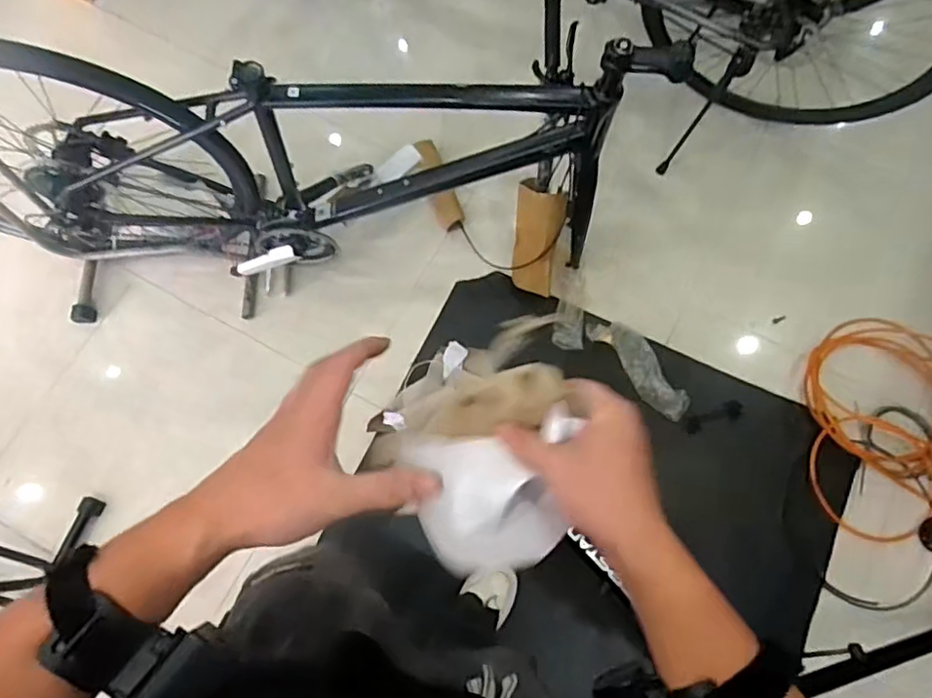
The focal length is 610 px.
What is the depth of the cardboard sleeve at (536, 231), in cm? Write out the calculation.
Endpoints: (533, 178), (521, 290)
True size ≈ 25.5 cm
Apparent size = √((533 - 521)² + (290 - 178)²) = 113 px
Distance from the camera = focal length × true size / apparent size = 610 × 25.5 / 113 = 137.7 cm
